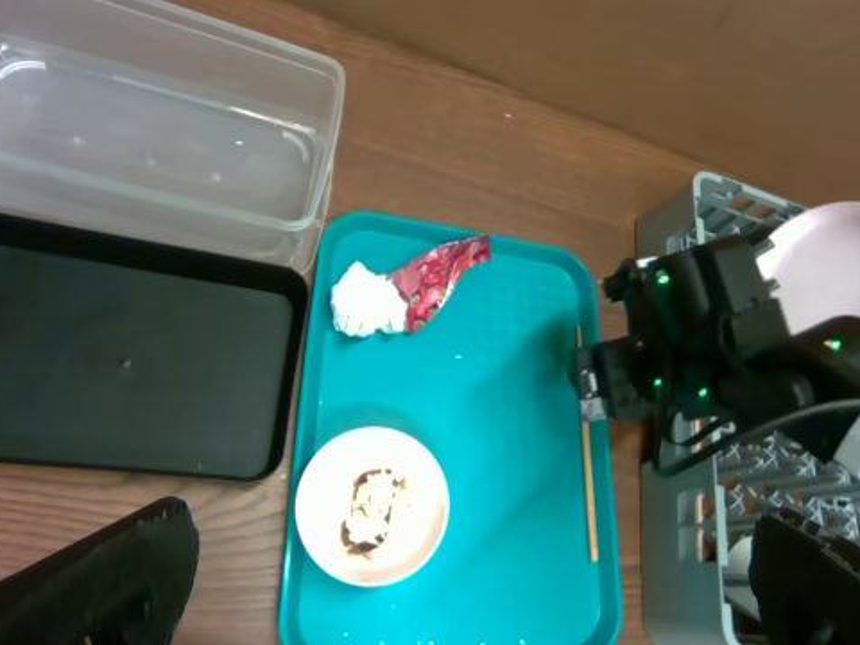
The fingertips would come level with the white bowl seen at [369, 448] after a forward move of 13 in.
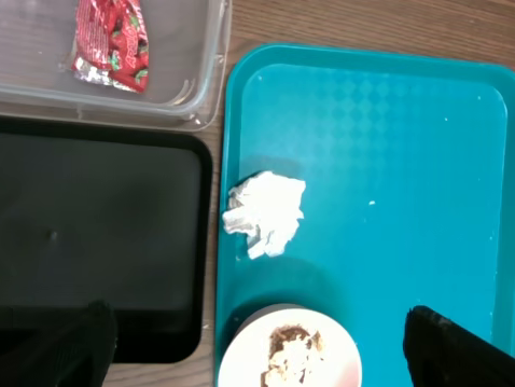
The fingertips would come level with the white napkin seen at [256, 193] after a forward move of 7 in.
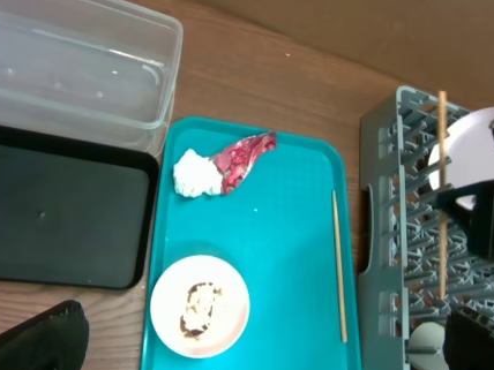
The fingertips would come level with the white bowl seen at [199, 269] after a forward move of 13 in.
